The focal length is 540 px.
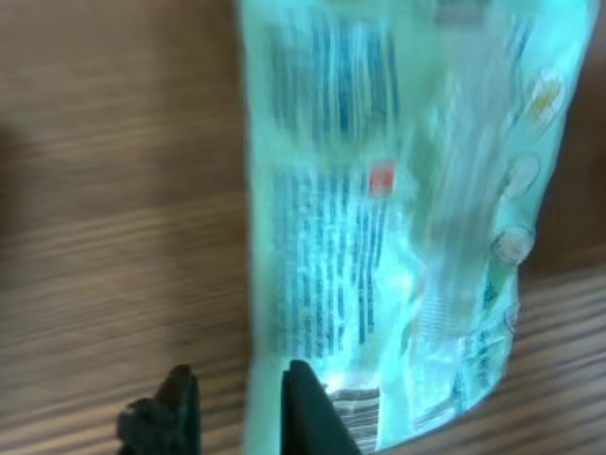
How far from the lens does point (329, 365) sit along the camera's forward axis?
0.117 metres

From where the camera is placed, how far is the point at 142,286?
0.126 meters

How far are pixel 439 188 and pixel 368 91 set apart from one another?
0.025 meters

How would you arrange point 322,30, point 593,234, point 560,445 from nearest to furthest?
1. point 322,30
2. point 593,234
3. point 560,445

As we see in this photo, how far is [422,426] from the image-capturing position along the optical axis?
5.26 inches

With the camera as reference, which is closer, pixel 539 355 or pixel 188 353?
pixel 188 353

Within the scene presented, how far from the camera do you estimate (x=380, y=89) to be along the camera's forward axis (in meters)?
0.102

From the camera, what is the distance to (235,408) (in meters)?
0.145

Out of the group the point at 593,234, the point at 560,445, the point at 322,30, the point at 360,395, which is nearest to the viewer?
the point at 322,30

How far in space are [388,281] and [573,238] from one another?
8.8 centimetres

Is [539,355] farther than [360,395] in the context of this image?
Yes

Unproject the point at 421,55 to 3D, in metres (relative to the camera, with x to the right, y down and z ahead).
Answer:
(0.022, -0.033, 0.104)

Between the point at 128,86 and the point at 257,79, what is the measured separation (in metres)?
0.030

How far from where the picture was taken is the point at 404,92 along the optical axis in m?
0.103

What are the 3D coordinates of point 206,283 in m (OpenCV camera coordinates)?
(-0.024, 0.014, 0.132)

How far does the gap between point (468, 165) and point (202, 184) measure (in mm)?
59

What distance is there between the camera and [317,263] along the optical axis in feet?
0.363

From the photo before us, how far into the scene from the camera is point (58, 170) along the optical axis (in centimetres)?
11.2

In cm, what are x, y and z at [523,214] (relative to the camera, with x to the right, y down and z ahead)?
(4.9, -0.3, 12.7)

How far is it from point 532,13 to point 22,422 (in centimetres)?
14.8

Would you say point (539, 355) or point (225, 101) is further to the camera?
point (539, 355)

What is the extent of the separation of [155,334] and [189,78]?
6.3 cm

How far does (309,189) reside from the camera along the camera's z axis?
0.106m
